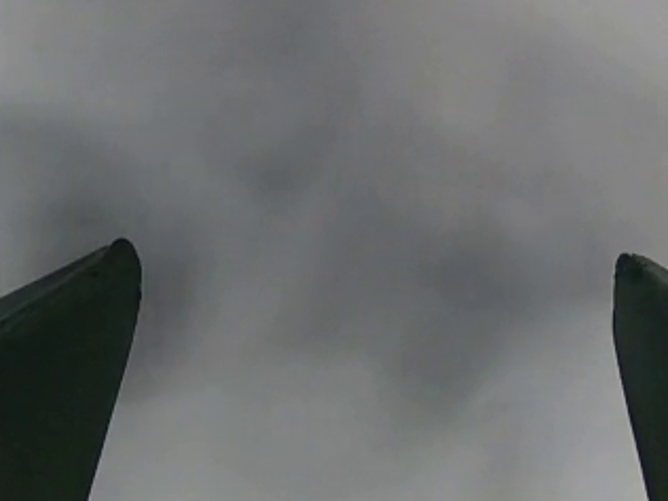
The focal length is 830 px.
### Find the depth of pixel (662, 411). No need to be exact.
Around 12 centimeters.

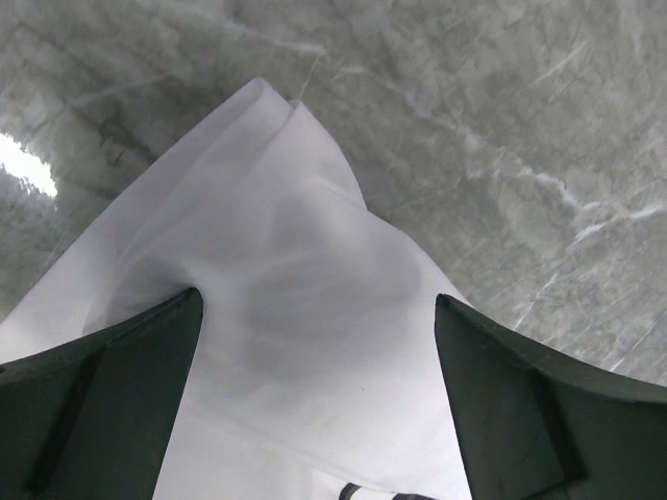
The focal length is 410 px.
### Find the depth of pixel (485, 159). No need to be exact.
Around 17 centimeters.

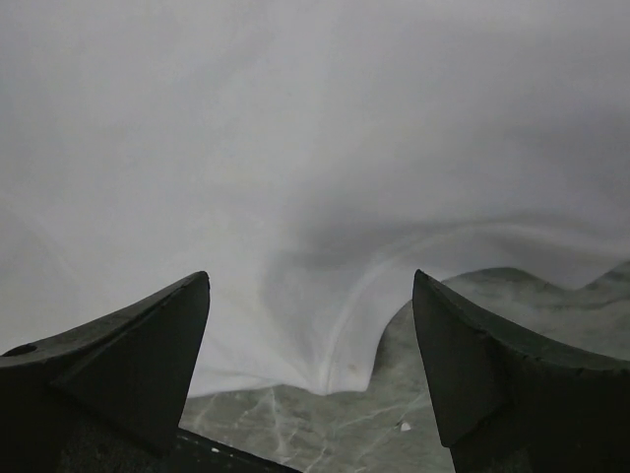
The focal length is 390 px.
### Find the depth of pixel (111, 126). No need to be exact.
Around 21 centimeters.

